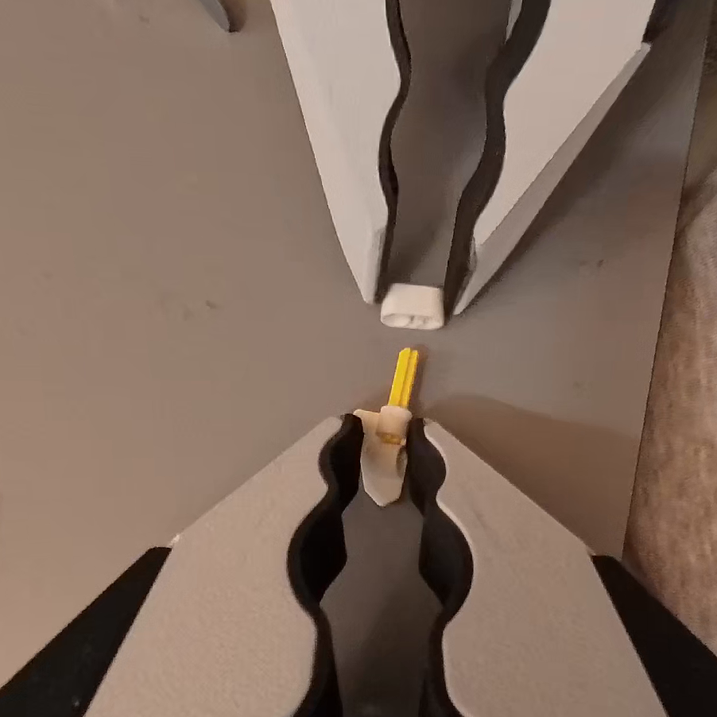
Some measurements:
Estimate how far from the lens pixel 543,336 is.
16.6 cm.
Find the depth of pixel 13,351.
15.8 cm.
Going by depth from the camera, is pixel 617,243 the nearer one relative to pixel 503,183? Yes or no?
No.
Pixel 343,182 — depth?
14.3 cm.
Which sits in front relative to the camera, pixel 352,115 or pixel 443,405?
Pixel 352,115.
